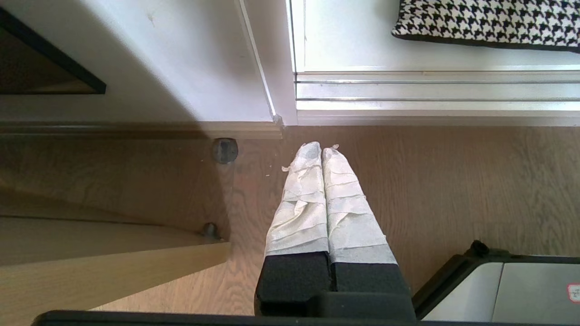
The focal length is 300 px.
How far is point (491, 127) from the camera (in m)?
0.673
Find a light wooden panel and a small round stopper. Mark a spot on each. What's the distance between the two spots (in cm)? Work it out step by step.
Light wooden panel: pixel (91, 267), depth ≈ 22.3 cm
Small round stopper: pixel (225, 151), depth ≈ 68.2 cm
Gap in the image plane ≈ 11.5 cm
Depth gap = 68.2 − 22.3 = 45.9 cm
Straight-line distance = √(gap in the image plane² + depth gap²) = √(11.5² + 45.9²) = 47.3 cm
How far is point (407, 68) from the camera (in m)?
0.642
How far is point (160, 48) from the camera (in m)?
0.388
